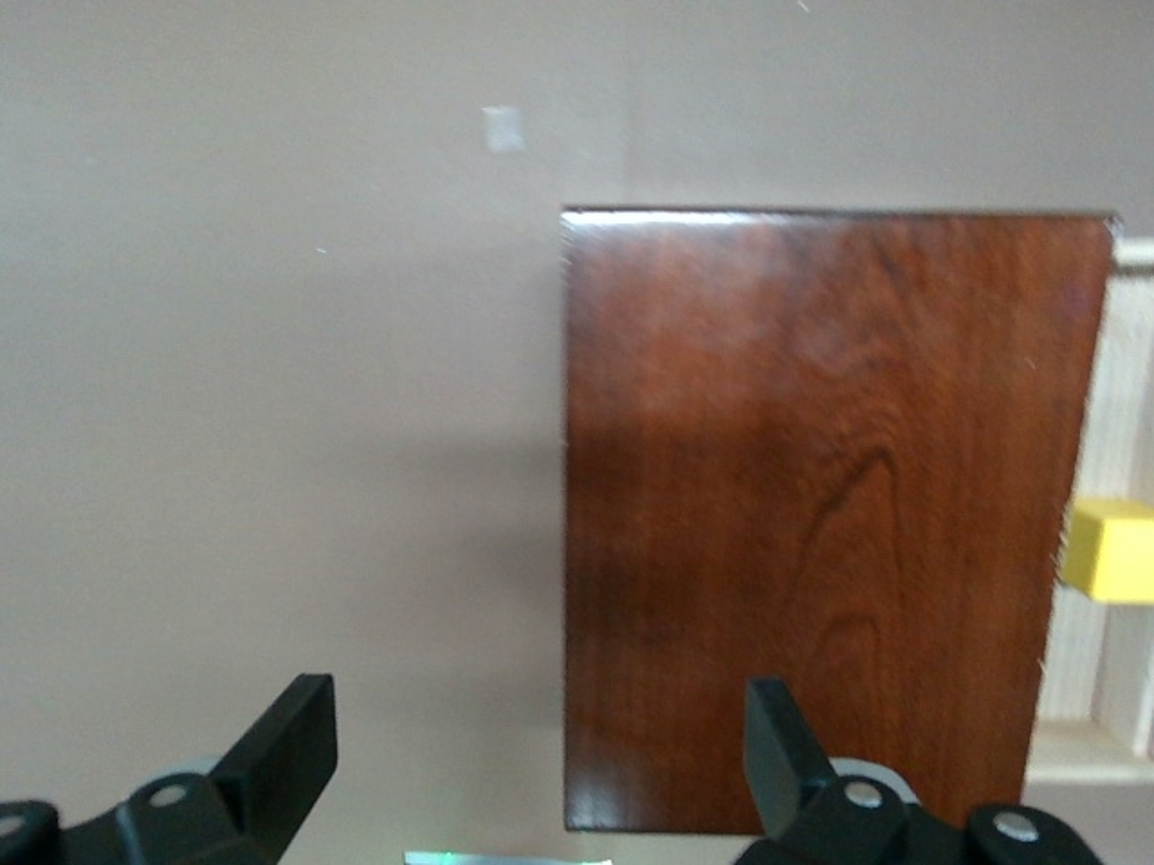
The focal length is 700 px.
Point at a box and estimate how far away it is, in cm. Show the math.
Location: (830, 507)
Edge pixels: (567, 520), (1061, 525)
Size in the image = √((1061 - 567)² + (525 - 520)²) = 494 px
Actual size ≈ 25.0 cm
Distance from the camera = focal length · actual size / size in the image = 700 · 25.0 / 494 = 35.4 cm
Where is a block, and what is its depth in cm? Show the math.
Location: (1109, 550)
Edge pixels: (1106, 498), (1106, 604)
Size in the image = 604 - 498 = 106 px
Actual size ≈ 6.5 cm
Distance from the camera = focal length · actual size / size in the image = 700 · 6.5 / 106 = 42.9 cm
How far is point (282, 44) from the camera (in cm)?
50.5
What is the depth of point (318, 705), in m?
0.14
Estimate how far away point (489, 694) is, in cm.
61.4
